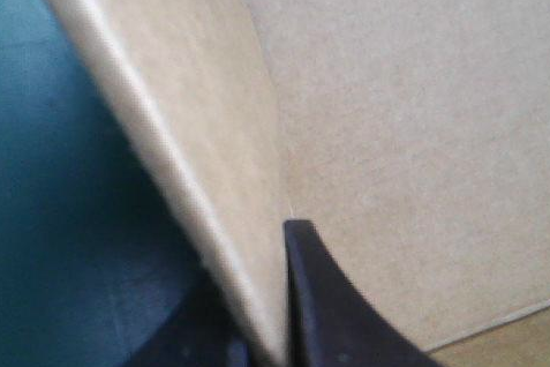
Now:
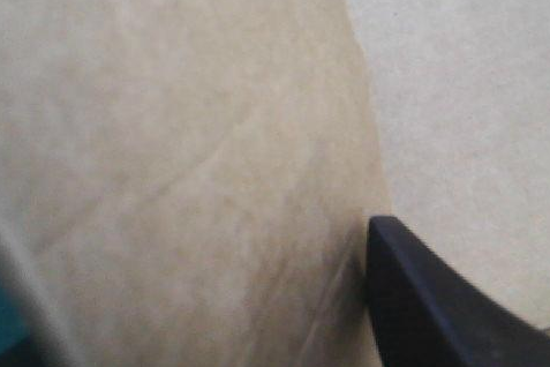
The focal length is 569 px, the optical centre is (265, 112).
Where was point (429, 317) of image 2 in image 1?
on the gripper
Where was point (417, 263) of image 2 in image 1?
on the gripper
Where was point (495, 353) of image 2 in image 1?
on the gripper
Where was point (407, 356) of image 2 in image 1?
on the gripper
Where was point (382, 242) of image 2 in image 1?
on the gripper
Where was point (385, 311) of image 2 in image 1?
on the gripper
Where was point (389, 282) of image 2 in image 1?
on the gripper
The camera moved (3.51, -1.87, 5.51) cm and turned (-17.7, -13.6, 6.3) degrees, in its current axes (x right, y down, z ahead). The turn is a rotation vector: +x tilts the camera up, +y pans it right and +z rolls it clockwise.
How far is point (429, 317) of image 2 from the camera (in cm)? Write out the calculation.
Match in image 1: it moves with the camera, so can't triangulate
Depth by eye ≈ 8.1 cm
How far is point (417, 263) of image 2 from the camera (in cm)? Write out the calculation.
Match in image 1: it moves with the camera, so can't triangulate
Depth by eye ≈ 9.4 cm
